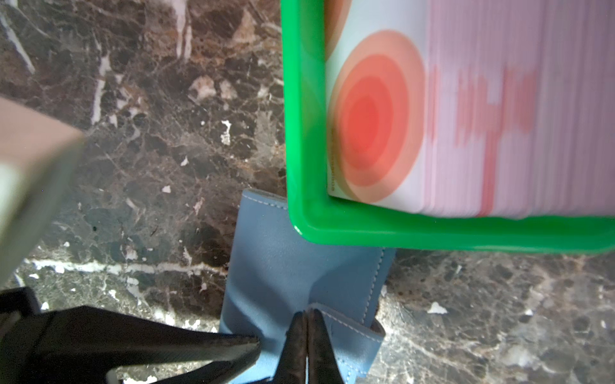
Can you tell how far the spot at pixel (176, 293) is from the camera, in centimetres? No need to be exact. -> That's 14 cm.
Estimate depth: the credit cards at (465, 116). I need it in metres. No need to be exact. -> Looks like 0.06 m.
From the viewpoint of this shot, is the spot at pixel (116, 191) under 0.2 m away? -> Yes.
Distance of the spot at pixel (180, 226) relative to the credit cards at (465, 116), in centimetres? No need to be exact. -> Close to 14 cm.
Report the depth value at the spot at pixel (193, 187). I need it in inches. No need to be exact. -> About 5 in from the camera.
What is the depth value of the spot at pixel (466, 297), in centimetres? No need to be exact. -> Somewhere near 11 cm.
